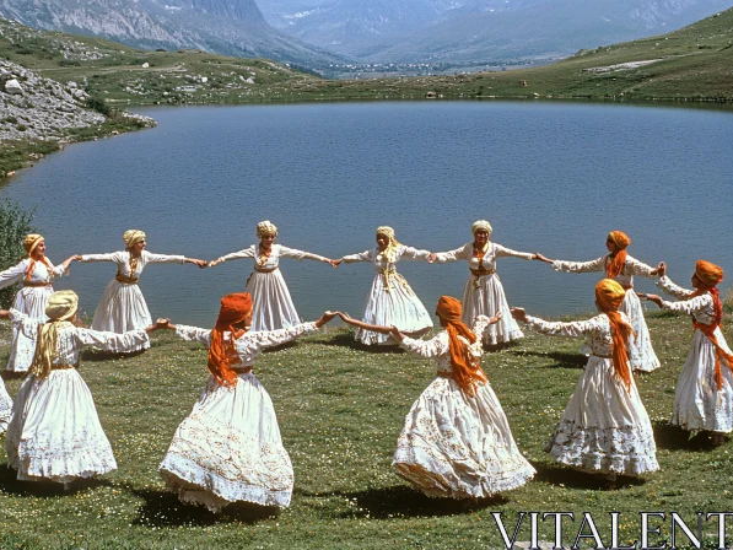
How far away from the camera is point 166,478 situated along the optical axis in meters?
10.6

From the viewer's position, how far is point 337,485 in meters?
11.7

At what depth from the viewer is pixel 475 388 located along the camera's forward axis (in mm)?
10882

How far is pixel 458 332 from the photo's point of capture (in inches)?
429

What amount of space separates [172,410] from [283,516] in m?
5.03

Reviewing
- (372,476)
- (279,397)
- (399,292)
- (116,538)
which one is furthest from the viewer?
(399,292)

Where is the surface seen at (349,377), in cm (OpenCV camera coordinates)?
(-32, 188, 1678)

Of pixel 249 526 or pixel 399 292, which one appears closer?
pixel 249 526

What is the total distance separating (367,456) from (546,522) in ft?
10.7

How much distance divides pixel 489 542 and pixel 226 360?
3.59 meters

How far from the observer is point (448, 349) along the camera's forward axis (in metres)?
10.9

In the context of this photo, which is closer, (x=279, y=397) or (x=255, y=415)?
(x=255, y=415)

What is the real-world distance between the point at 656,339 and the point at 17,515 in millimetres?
13287

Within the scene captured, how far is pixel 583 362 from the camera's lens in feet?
57.2

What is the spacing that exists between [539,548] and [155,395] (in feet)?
27.9

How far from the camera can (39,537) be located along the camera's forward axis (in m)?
9.43

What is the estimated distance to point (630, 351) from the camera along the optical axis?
16519mm

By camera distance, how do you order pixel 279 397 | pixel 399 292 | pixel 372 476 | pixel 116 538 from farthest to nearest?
pixel 399 292 → pixel 279 397 → pixel 372 476 → pixel 116 538

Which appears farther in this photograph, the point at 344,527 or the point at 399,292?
the point at 399,292

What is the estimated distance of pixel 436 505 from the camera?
1094cm

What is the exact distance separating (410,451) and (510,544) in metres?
1.66

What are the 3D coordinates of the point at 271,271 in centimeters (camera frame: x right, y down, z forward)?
(-197, -6, 1898)

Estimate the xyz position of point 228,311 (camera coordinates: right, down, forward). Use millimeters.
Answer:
(-1609, 424, 10662)
